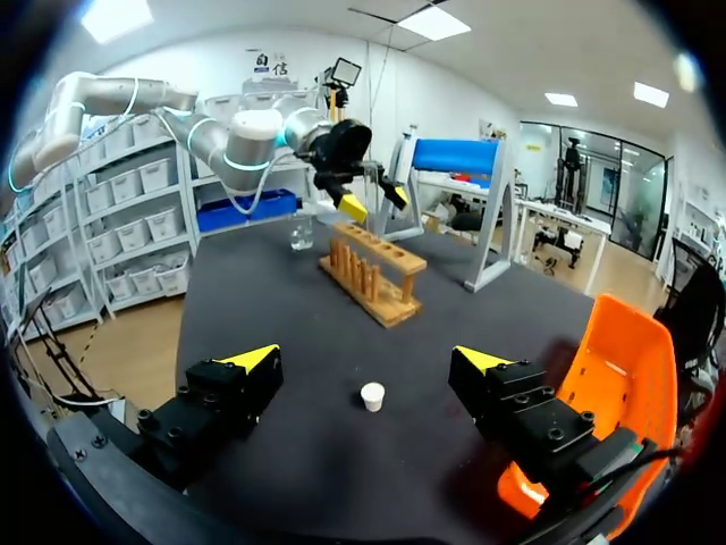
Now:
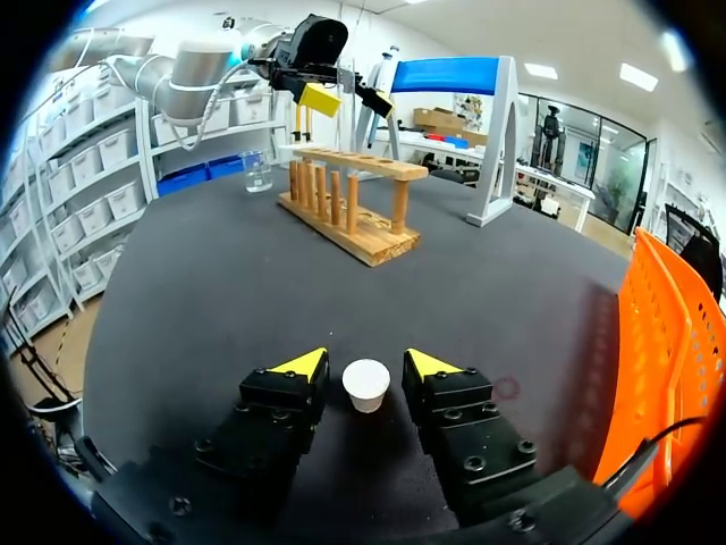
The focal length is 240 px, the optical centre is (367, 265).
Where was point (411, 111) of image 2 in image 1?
hidden
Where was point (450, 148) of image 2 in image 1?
[476, 189]
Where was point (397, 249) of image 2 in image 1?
[404, 315]
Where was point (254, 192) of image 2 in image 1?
[298, 249]
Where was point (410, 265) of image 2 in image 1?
[411, 327]
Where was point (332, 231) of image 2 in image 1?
[361, 298]
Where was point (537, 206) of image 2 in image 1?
[560, 240]
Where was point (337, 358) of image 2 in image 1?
[359, 383]
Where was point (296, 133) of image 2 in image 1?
hidden
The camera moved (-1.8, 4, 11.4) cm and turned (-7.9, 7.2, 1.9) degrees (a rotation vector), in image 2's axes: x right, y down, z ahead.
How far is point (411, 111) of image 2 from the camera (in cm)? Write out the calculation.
Match in image 1: hidden, so can't triangulate
Depth: about 298.0 cm
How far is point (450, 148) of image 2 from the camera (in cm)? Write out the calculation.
Match in image 1: (476, 189)
Lens distortion: too large to triangulate
Depth: about 179.4 cm
